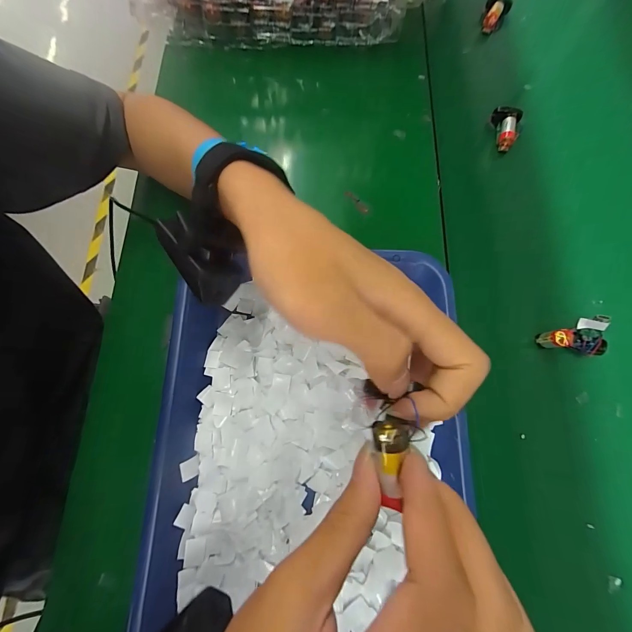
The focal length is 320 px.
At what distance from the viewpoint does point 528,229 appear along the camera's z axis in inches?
23.70

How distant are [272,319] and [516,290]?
23.88 inches

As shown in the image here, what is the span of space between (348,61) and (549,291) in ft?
1.884

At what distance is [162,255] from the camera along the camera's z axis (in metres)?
0.385

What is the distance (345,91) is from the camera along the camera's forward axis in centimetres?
43.3

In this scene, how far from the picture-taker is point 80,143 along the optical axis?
235 mm

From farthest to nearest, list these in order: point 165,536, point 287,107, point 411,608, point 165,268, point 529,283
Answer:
point 529,283
point 287,107
point 165,268
point 165,536
point 411,608

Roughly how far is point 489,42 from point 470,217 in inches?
10.38

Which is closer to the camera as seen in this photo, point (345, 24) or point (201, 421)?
point (201, 421)

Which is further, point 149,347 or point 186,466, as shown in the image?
point 149,347

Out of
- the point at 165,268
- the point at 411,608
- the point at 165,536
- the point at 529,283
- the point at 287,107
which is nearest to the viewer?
the point at 411,608

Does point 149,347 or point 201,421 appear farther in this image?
point 149,347

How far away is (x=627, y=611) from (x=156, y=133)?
91.9 cm

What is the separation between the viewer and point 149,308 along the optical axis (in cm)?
40.6

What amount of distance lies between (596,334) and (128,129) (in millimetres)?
462

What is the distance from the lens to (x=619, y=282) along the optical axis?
0.595 metres

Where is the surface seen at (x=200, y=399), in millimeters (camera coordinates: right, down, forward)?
(-101, 73, 279)

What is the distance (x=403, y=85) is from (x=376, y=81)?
0.036 meters

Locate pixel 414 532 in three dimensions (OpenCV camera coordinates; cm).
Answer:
(3.1, 6.9, 10.2)

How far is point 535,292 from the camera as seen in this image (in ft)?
2.195

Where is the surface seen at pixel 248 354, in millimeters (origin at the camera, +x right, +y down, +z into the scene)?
(-63, 36, 296)

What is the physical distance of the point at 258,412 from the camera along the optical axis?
0.277m

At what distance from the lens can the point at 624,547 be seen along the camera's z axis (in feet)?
1.852
